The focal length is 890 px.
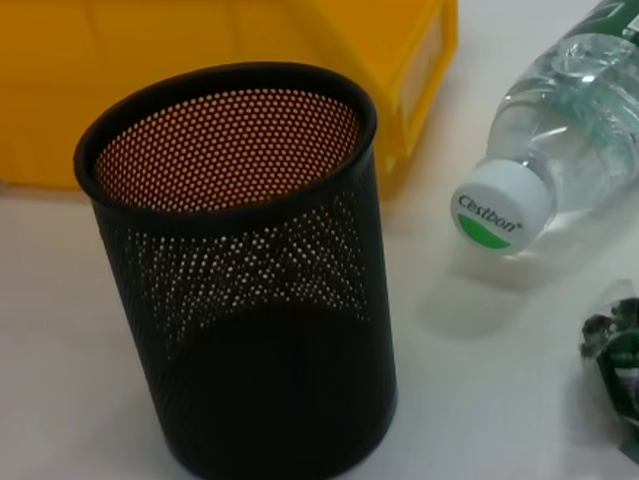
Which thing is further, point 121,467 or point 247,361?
point 121,467

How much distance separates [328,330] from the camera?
0.811 feet

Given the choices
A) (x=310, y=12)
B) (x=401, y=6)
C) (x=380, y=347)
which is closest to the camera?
(x=380, y=347)

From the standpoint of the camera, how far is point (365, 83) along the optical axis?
1.071ft

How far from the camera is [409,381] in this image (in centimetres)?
30.0

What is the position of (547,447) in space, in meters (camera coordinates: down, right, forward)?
(0.062, 0.068, 0.272)

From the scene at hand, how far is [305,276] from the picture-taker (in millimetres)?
232

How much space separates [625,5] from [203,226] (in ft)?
0.811

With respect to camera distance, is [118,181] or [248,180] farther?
[248,180]

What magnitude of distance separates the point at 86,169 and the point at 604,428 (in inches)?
6.71

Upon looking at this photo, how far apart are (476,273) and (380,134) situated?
2.54 inches

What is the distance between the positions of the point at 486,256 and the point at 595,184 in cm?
4.8

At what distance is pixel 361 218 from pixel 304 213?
25mm

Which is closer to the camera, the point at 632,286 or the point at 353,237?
the point at 353,237

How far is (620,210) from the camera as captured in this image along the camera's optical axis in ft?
1.193

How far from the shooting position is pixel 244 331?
0.238 m

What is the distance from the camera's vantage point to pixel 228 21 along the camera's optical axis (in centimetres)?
33.3

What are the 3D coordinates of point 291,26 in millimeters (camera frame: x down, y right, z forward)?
(-79, -10, 326)

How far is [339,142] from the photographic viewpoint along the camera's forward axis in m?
0.264

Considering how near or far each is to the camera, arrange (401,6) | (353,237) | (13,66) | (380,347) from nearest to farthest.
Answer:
1. (353,237)
2. (380,347)
3. (13,66)
4. (401,6)

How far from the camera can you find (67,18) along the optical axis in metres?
0.354

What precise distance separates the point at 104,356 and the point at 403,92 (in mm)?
155

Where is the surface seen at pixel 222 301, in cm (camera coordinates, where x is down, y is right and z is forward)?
(1.6, -2.5, 23.0)
